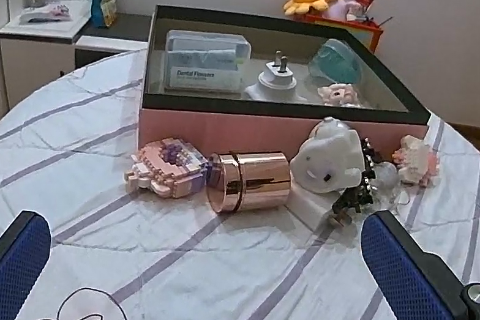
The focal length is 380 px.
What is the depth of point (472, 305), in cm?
5.7
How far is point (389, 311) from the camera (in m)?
0.201
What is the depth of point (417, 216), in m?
0.284
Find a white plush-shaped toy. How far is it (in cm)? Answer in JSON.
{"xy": [328, 162], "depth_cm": 26.3}
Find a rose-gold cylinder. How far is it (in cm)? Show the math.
Pixel: (251, 182)
Edges: (248, 153), (248, 210)
Span in the image = 210 - 153 = 57 px
Physical span ≈ 4.2 cm
Depth = focal length · physical span / span in the image = 380 · 4.2 / 57 = 28.0 cm
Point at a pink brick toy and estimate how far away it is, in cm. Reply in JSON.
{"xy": [166, 168], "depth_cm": 27.5}
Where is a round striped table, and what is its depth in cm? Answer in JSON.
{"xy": [224, 290], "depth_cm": 21.2}
